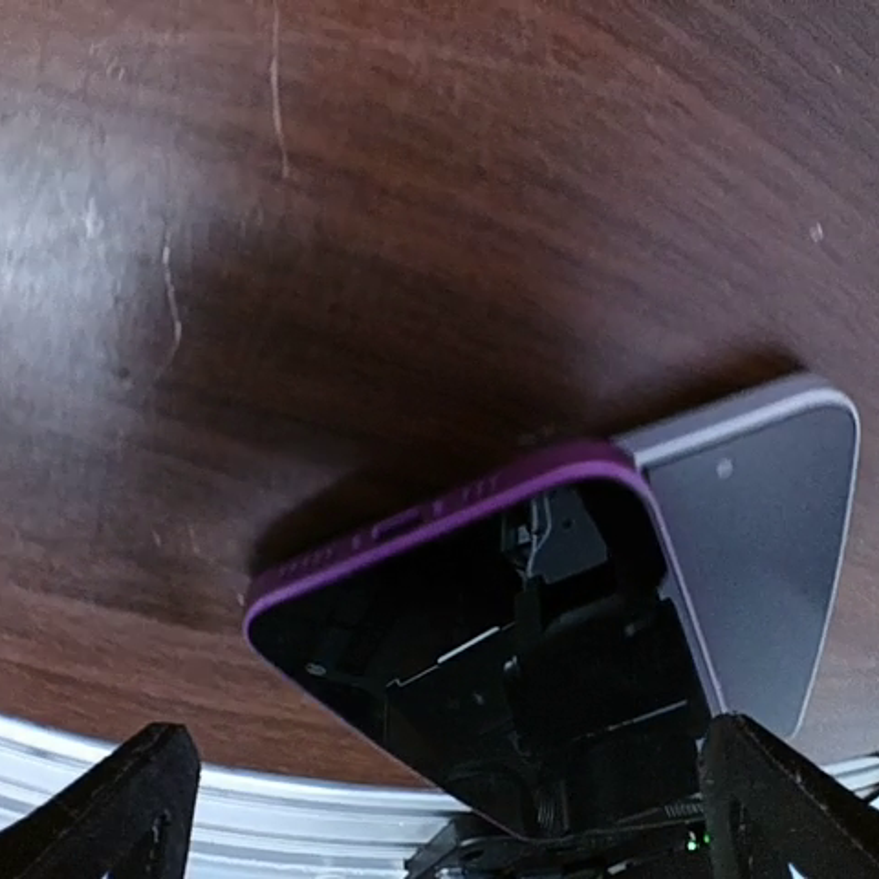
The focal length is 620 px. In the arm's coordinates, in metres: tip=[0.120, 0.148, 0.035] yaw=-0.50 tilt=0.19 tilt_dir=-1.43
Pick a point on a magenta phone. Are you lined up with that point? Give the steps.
Magenta phone: pixel (499, 632)
Going straight down, the gripper lands at: (435, 682)
Error right in the picture ~ 0.011 m
Error up in the picture ~ 0.013 m
Picture right, in the arm's axes = (cos(yaw), sin(yaw)) = (cos(-0.50), sin(-0.50)) = (0.878, -0.479)
Picture up, in the arm's axes = (-sin(yaw), cos(yaw)) = (0.479, 0.878)
Move = error right * picture right + error up * picture up = 0.011 * (0.878, -0.479) + 0.013 * (0.479, 0.878) = (0.016, 0.006) m
Goal = tip + move = (0.120, 0.148) + (0.016, 0.006) = (0.136, 0.154) m
Length of the move = sqrt(0.016**2 + 0.006**2) = 0.017 m
Lined up (within 0.02 m)? 0.017 < 0.02, so yes
